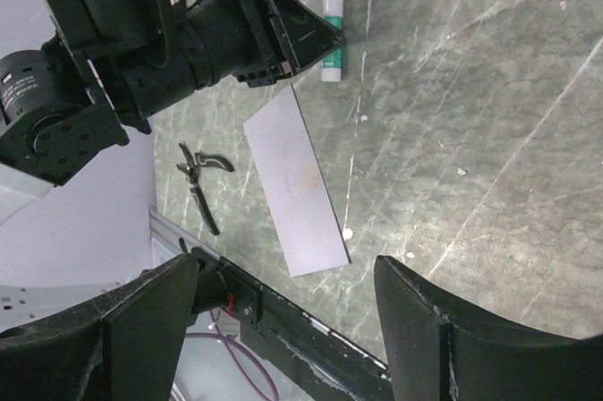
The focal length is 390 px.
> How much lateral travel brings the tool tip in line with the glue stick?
34 mm right
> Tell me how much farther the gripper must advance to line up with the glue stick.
283 mm
